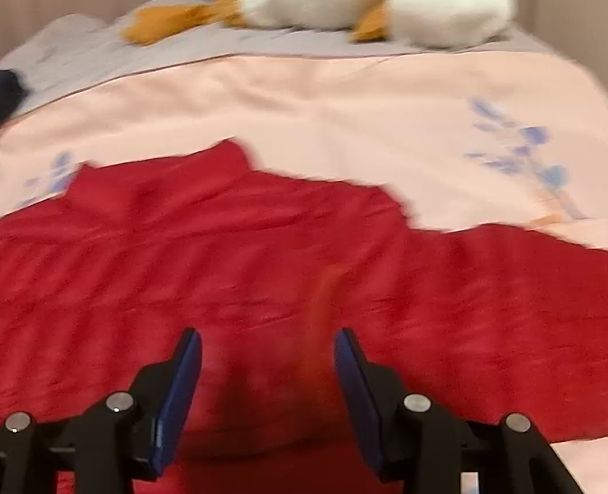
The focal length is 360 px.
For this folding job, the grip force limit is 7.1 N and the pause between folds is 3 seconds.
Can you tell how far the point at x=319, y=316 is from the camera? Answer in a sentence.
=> From the lens, the point at x=319, y=316 is about 6.9 inches away.
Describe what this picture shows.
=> A two-fingered black gripper is held over a red garment spread out on a pale peach cloth with a blue leafy print, with white and mustard-yellow soft items on a grey cloth behind it.
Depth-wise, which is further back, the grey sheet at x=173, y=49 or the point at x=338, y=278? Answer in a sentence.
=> From the camera's viewpoint, the farther of the grey sheet at x=173, y=49 and the point at x=338, y=278 is the grey sheet at x=173, y=49.
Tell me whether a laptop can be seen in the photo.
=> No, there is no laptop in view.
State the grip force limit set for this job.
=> The grip force limit is 7.1 N.
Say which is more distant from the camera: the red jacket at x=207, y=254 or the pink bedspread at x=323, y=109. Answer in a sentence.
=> Between the red jacket at x=207, y=254 and the pink bedspread at x=323, y=109, the more distant from the lens is the pink bedspread.
